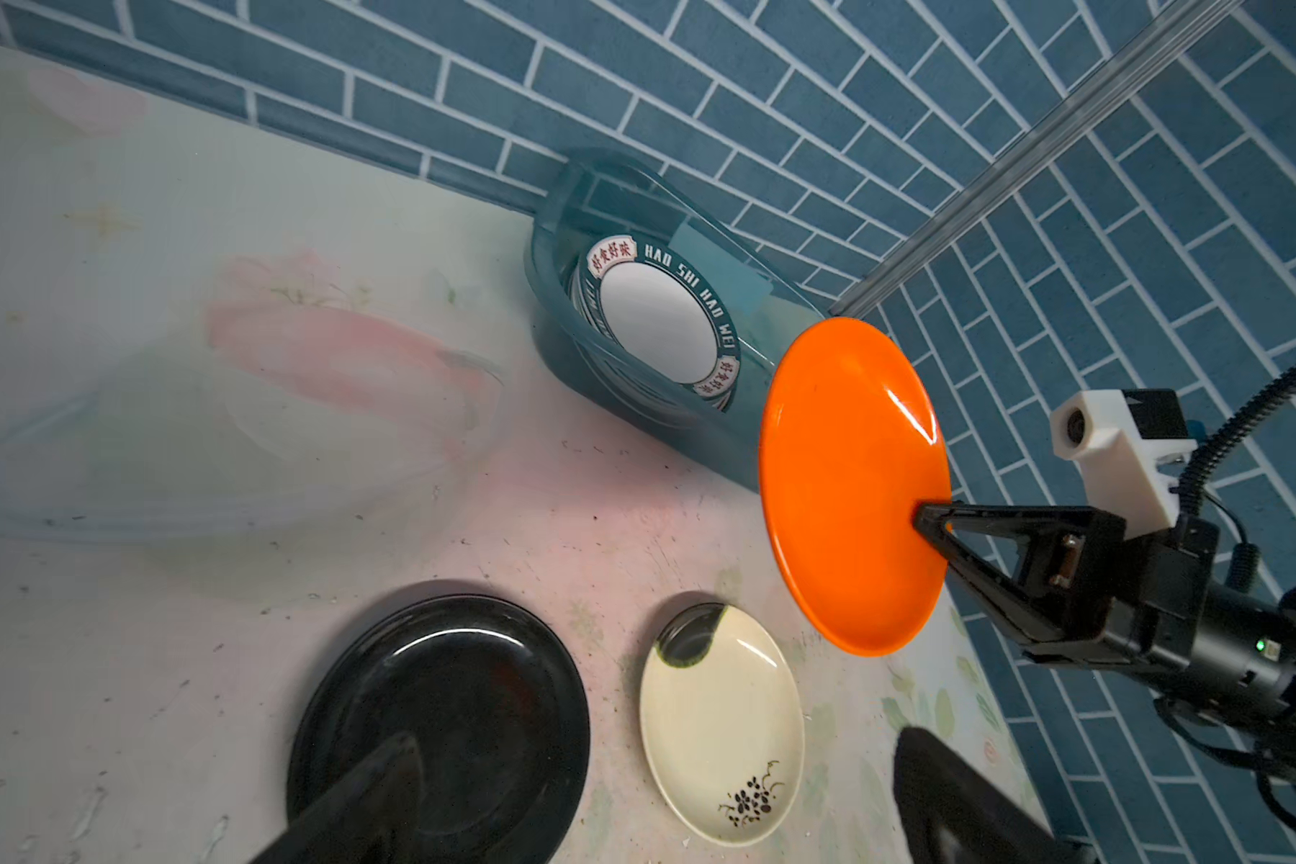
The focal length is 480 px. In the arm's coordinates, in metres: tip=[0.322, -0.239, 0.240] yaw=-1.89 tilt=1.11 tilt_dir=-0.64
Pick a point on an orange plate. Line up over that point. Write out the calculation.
Orange plate: pixel (854, 460)
Spot straight below the gripper: (414, 779)
Error right in the image ≈ 0.143 m
Error up in the image ≈ 0.127 m
Image right, in the arm's axes = (cos(yaw), sin(yaw)) = (cos(-1.89), sin(-1.89)) = (-0.314, -0.949)
Image up, in the arm's axes = (-sin(yaw), cos(yaw)) = (0.949, -0.314)
Move = error right × image right + error up × image up = 0.143 × (-0.314, -0.949) + 0.127 × (0.949, -0.314) = (0.076, -0.176) m
New position = tip + move = (0.322, -0.239) + (0.076, -0.176) = (0.398, -0.415) m
Distance to move = √(0.076² + (-0.176)²) = 0.192 m
Lined up to begin with (within 0.02 m)? 0.192 ≥ 0.02, so no
